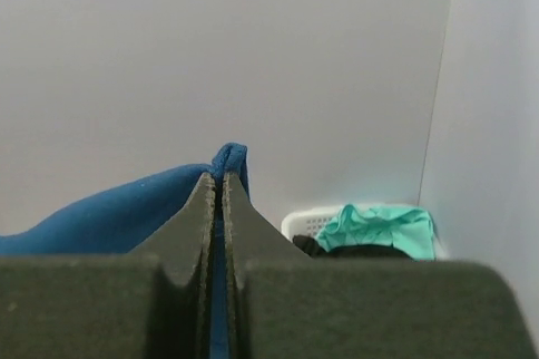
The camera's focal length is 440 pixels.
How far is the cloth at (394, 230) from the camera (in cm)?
75.7
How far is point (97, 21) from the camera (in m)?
0.669
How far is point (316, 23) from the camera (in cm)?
66.1
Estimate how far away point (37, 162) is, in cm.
80.6
